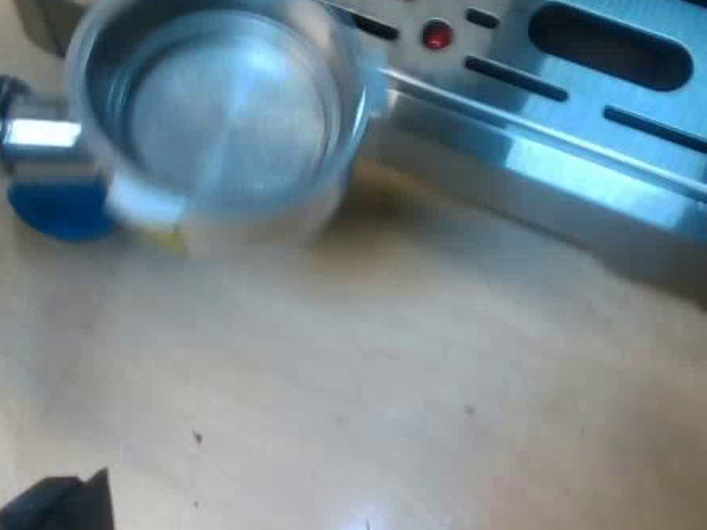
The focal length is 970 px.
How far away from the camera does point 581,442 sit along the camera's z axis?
1.129 feet

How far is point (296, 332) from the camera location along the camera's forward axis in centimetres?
36.7

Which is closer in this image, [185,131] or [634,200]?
[185,131]

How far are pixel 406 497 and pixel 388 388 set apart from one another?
1.56 inches

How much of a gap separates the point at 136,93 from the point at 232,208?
0.044 m

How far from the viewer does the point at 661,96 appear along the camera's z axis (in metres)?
0.314

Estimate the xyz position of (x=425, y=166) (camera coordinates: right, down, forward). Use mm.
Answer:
(26, -35, 350)

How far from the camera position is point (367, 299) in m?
0.367

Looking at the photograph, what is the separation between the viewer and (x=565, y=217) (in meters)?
0.333

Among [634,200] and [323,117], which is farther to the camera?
[634,200]

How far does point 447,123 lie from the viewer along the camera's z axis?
1.062 ft

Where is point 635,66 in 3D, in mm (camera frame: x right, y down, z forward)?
(94, -66, 323)

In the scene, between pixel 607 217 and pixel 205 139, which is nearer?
pixel 205 139

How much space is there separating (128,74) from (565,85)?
0.147 metres

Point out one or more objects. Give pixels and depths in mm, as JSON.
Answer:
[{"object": "basket", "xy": [217, 101], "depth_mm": 242}, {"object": "blue tamper", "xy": [58, 208], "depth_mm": 374}, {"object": "drip tray", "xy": [608, 109], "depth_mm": 315}, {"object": "table", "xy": [417, 412], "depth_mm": 354}]

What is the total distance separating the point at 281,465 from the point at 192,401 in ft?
0.136

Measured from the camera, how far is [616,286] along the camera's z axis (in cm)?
35.7

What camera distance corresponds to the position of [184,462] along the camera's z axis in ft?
1.178
